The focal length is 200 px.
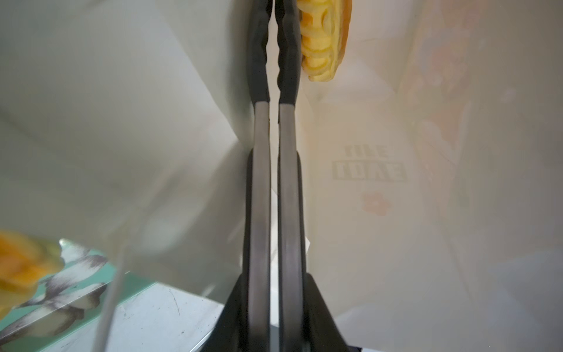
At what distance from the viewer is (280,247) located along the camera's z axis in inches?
2.73

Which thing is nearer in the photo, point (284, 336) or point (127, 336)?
point (284, 336)

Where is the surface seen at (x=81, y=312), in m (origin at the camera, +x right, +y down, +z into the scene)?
(-0.145, 0.097, 0.147)

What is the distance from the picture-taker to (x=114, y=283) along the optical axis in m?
0.165

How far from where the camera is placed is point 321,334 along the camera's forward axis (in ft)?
0.203

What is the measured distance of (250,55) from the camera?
0.082 meters

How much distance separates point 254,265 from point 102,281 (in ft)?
0.562

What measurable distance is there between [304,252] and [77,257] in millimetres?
172

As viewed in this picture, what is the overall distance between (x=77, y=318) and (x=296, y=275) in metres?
0.185

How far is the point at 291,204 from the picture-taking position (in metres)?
0.072

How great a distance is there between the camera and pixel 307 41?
0.568 feet

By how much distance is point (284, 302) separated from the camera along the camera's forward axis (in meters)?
0.063

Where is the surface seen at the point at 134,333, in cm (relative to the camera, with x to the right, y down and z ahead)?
(-14.1, 14.9, 19.7)

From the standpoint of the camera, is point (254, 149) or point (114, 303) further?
point (114, 303)

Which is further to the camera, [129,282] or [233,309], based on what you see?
[129,282]

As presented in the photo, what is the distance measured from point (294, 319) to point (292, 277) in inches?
0.44

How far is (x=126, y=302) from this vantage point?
0.182 meters

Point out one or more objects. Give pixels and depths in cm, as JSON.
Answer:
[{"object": "ridged loaf", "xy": [324, 40], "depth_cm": 17.4}]
